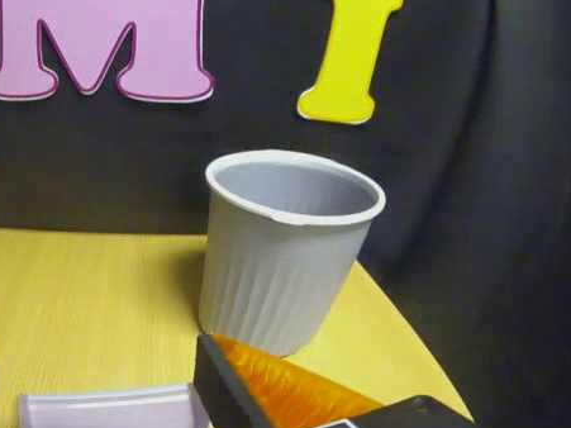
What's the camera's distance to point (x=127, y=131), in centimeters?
56.6 cm.
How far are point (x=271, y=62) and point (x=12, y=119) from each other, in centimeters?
41.1 cm.
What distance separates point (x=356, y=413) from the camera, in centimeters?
10.5 cm.
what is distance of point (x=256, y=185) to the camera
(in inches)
22.6 in.
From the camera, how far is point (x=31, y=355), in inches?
15.6 in.
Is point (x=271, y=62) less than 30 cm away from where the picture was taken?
No.
